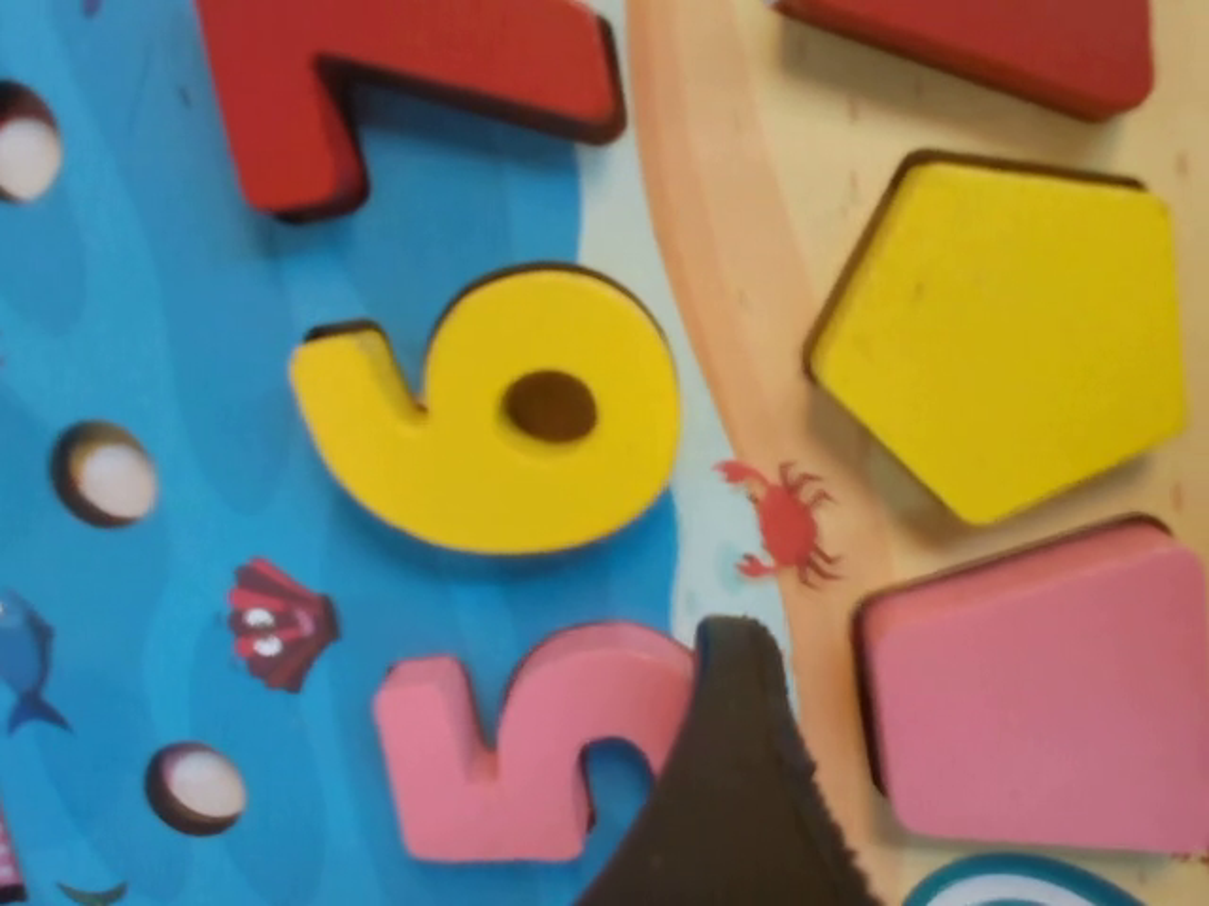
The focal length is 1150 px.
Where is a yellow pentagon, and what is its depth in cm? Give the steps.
Position in the image: (1002, 331)
Opposite edges: (976, 524), (1025, 165)
Size in the image = √((1025 - 976)² + (524 - 165)²) = 362 px
Actual size ≈ 3.5 cm
Depth = focal length · actual size / size in the image = 1150 · 3.5 / 362 = 11.1 cm
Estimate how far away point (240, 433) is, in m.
0.13
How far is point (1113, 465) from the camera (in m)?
0.11
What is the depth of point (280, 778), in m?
0.14
